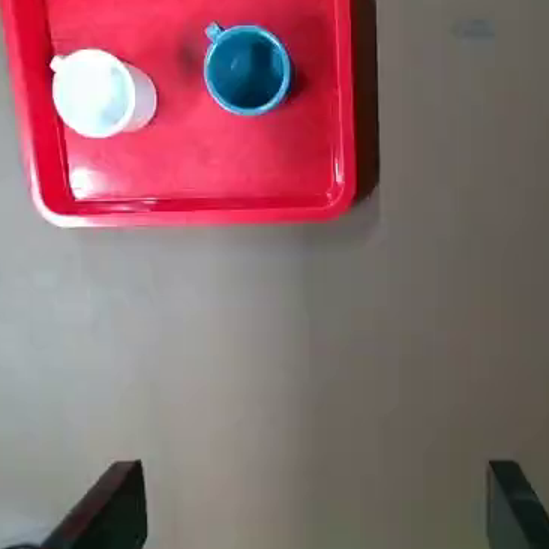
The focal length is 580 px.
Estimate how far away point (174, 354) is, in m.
0.649
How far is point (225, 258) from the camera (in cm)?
62.2
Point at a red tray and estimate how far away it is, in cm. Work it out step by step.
Position in the image: (138, 0)
Opposite edges: (14, 85), (351, 74)
Span in the image = √((351 − 14)² + (85 − 74)²) = 337 px
Real span ≈ 33.1 cm
Distance = focal length × real span ÷ span in the image = 580 × 33.1 ÷ 337 = 57.0 cm
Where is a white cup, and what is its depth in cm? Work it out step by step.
Position in the image: (102, 95)
Opposite edges: (54, 103), (150, 79)
Span in the image = √((150 − 54)² + (103 − 79)²) = 99 px
Real span ≈ 9.0 cm
Distance = focal length × real span ÷ span in the image = 580 × 9.0 ÷ 99 = 52.7 cm
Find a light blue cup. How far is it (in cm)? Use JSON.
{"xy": [246, 60], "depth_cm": 56.1}
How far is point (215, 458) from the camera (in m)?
0.675
